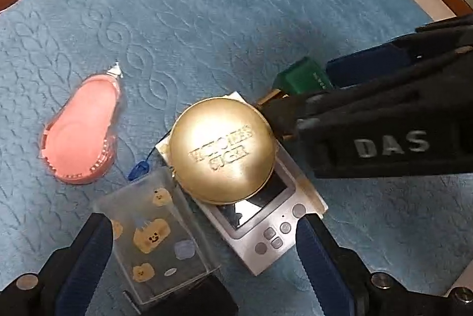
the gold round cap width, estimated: 2.0 in.
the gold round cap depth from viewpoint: 5.8 in.
